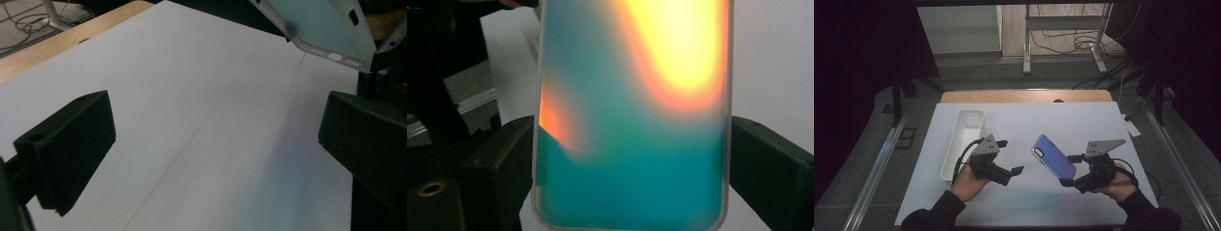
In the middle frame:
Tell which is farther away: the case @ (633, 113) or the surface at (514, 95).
the surface at (514, 95)
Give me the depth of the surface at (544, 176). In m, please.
0.082 m
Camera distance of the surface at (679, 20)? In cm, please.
7.8 cm
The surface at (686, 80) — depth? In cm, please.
7.9 cm
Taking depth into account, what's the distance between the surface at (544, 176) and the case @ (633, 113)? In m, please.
0.036 m
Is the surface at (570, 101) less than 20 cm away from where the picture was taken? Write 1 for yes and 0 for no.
1
